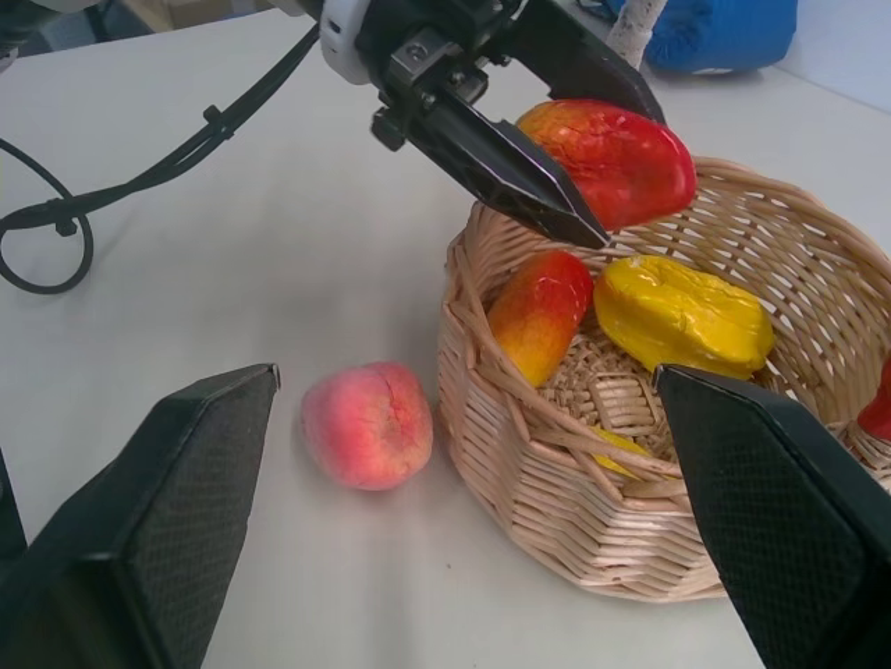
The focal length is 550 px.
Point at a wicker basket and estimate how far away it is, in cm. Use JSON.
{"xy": [620, 535], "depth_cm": 19.7}
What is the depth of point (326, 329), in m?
0.338
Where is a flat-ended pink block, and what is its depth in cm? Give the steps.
Location: (366, 418)
Edges: (307, 442), (429, 415)
Apparent size = √((429 − 307)² + (442 − 415)²) = 125 px
Physical size ≈ 5.8 cm
Depth = focal length × physical size / apparent size = 550 × 5.8 / 125 = 25.5 cm
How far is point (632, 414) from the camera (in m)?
0.292
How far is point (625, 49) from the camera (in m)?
0.234
